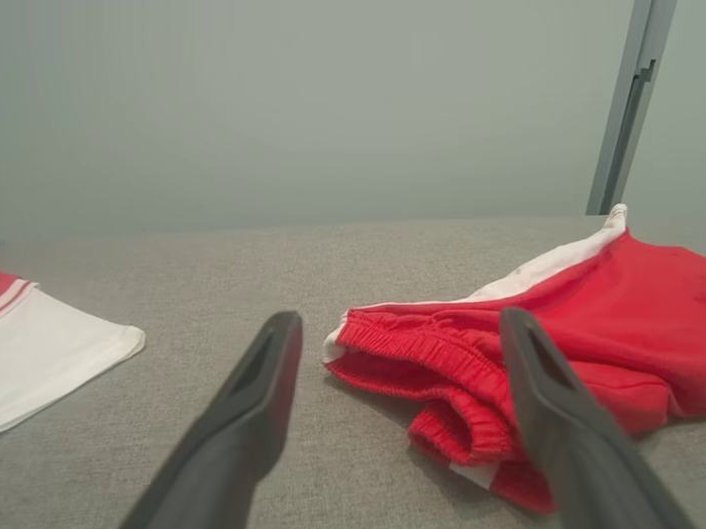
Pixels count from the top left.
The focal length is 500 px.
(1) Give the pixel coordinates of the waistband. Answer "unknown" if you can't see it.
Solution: [428, 366]
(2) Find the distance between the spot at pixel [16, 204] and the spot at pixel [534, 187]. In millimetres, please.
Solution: Somewhere around 777mm.
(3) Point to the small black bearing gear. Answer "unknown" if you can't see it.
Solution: unknown
